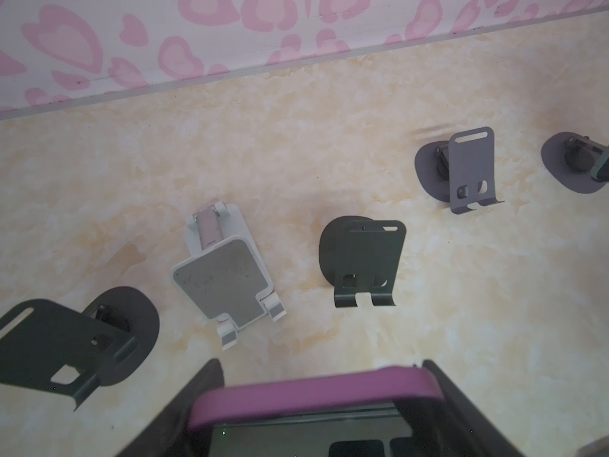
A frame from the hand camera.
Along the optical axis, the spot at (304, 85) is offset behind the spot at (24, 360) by 18.3 cm.
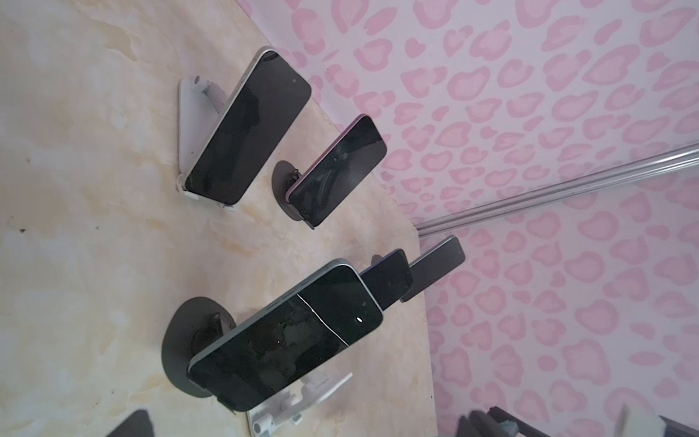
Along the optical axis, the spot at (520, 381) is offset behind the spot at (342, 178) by 34.3 cm.
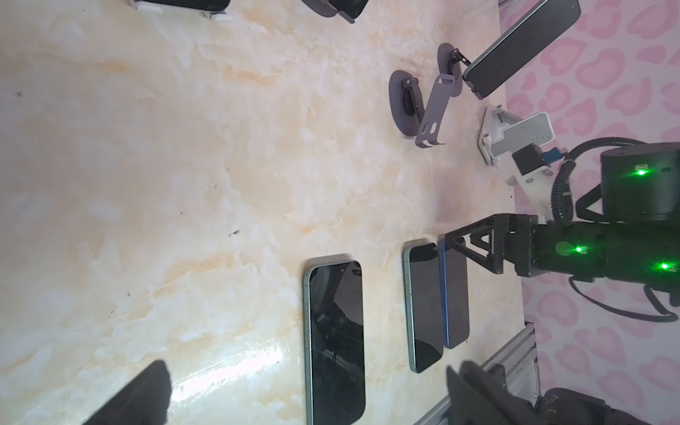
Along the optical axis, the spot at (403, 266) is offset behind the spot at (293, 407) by 13.0 cm.
